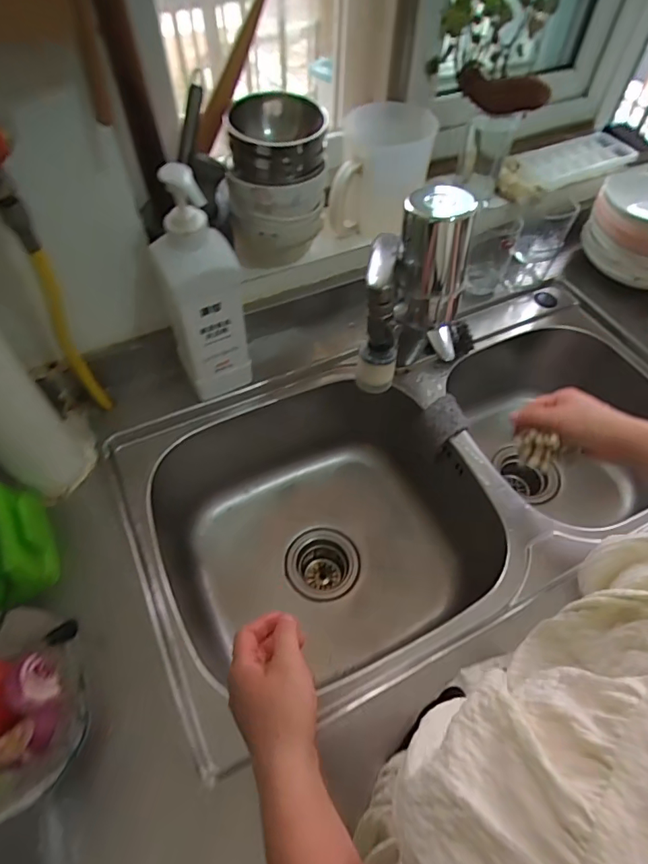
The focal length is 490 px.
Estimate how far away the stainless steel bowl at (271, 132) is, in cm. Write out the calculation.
Opposite edges: (227, 130), (327, 130)
True size ≈ 12.3 cm
Size in pixels = 327 - 227 = 100 px
Depth = focal length · true size / size in pixels = 490 · 12.3 / 100 = 60.3 cm
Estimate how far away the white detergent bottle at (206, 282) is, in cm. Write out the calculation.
Opposite edges: (166, 163), (233, 391)
True size ≈ 27.9 cm
Size in pixels = √((233 - 166)² + (391 - 163)²) = 238 px
Depth = focal length · true size / size in pixels = 490 · 27.9 / 238 = 57.4 cm
